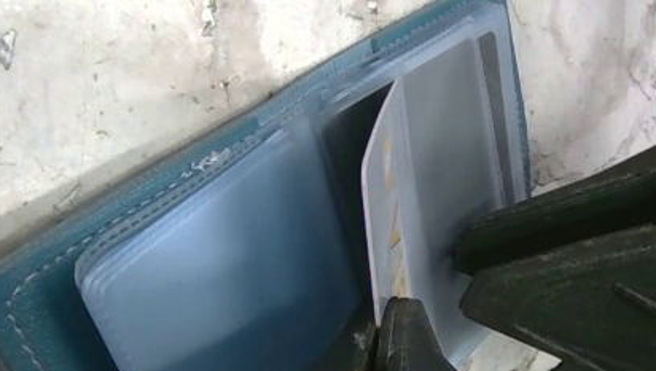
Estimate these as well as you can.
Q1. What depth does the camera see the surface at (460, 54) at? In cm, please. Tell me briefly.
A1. Somewhere near 18.0 cm.

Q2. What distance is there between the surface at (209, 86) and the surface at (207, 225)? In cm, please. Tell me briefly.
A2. I get 2.7 cm.

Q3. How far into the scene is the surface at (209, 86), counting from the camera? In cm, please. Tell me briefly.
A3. It's roughly 13.6 cm from the lens.

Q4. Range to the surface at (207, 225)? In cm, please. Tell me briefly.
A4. 12.8 cm, roughly.

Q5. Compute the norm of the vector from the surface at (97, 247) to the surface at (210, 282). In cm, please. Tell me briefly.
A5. They're about 2.5 cm apart.

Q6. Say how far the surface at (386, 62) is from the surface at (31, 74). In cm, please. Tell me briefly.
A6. Estimated: 7.9 cm.

